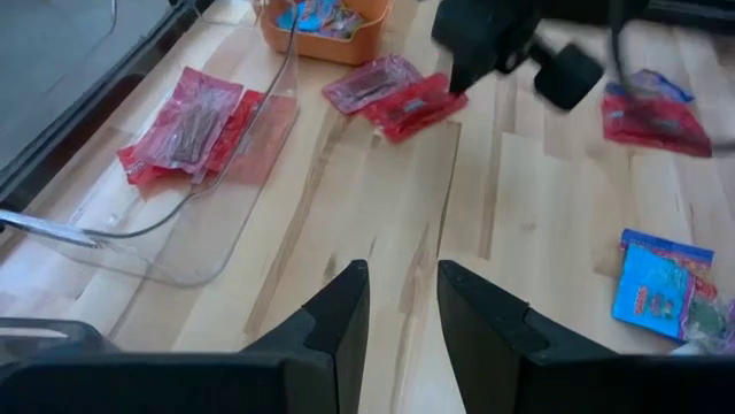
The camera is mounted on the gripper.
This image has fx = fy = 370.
> Please report the distance between the lens and the point at <595, 64>.
about 28.2 centimeters
> Estimate, in the real 3D scene, the distance from the point at <361, 137> to the point at <109, 31>.
about 32.4 centimeters
> Is the point at <478, 121> nearer to the point the photo was taken from than the point at <291, 273>?
no
> Who's farther from the camera here, the point at <346, 68> or the point at <380, 337>?
the point at <346, 68>
> Camera distance of the point at <109, 31>?
about 42.6 centimeters
